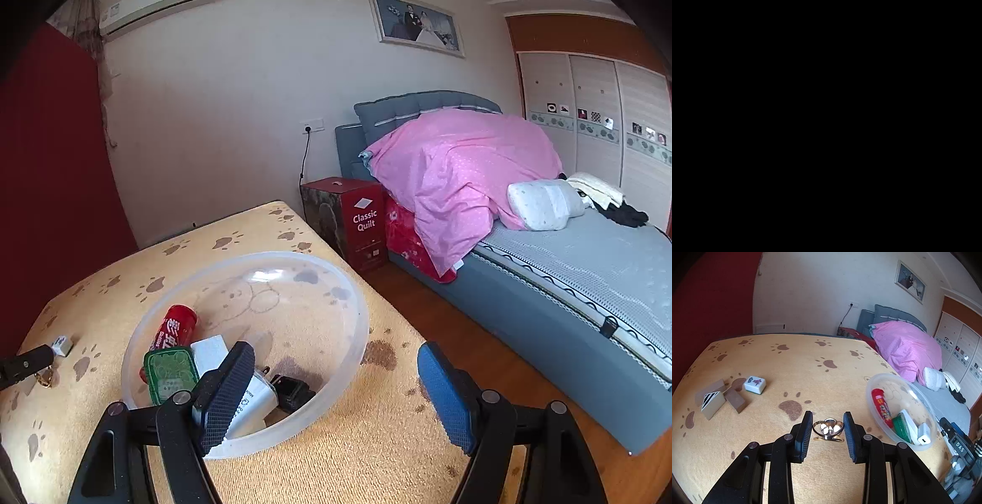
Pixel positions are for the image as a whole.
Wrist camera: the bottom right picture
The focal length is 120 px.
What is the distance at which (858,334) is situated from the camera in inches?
56.14

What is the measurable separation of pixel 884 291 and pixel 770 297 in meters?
1.71

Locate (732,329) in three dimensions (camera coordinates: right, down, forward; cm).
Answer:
(-70.1, -40.2, 60.5)

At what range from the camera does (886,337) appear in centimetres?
125.3

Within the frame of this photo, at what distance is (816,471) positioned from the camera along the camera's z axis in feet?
0.44

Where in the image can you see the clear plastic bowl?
[901, 413]

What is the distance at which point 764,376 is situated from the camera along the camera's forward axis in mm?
245

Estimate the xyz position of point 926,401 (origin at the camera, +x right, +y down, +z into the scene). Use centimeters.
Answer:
(28.8, 5.0, 25.5)

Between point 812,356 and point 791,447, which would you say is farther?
point 812,356

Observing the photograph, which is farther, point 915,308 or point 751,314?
point 915,308

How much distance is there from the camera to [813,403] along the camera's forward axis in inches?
8.78

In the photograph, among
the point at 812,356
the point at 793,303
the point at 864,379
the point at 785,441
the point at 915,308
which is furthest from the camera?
the point at 915,308

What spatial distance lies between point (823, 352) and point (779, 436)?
29.1cm

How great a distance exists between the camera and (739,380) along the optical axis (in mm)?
219

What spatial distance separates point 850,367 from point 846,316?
153.3 cm

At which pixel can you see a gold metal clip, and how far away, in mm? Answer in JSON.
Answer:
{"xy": [828, 429], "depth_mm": 110}

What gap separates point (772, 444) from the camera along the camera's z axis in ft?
0.24

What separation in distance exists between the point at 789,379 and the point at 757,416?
0.365 ft

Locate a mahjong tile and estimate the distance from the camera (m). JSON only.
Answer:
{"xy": [755, 384], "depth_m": 0.199}

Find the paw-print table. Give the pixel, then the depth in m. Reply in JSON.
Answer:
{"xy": [792, 360], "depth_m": 0.311}

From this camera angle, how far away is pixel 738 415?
0.16 metres
